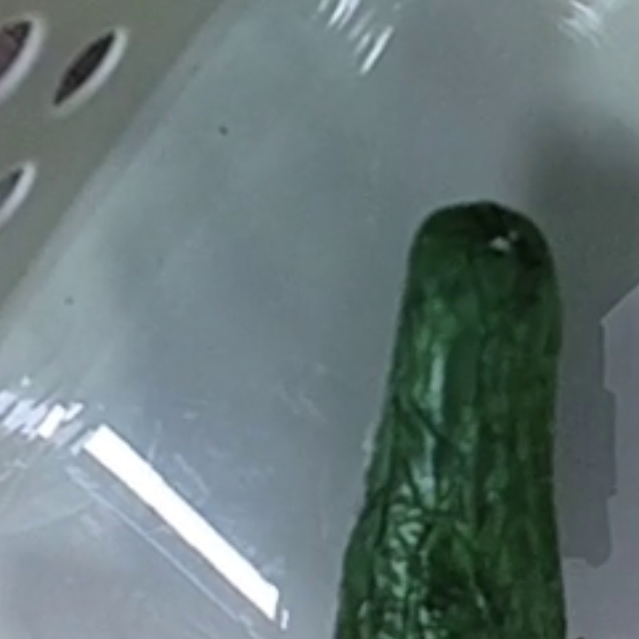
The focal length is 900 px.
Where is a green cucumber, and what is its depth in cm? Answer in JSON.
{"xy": [454, 632], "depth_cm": 7.4}
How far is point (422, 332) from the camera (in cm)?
7.8
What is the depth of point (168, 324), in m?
0.098
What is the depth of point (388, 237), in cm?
9.5
